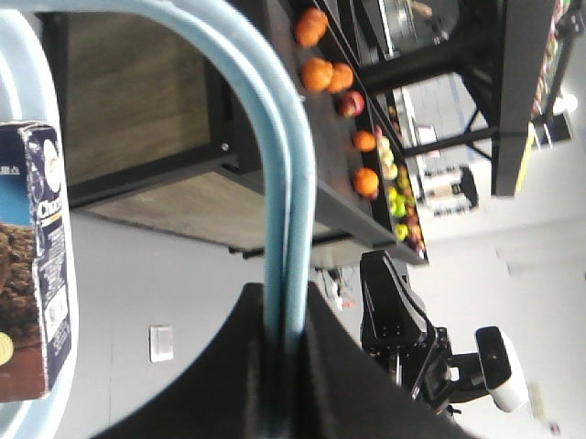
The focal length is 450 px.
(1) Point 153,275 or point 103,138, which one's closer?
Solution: point 103,138
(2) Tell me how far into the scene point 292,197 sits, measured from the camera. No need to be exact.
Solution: 4 in
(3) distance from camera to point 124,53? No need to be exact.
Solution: 45 in
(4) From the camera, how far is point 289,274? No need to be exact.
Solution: 4 in
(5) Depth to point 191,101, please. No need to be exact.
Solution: 40 in
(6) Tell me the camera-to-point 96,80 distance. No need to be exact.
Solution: 46 in
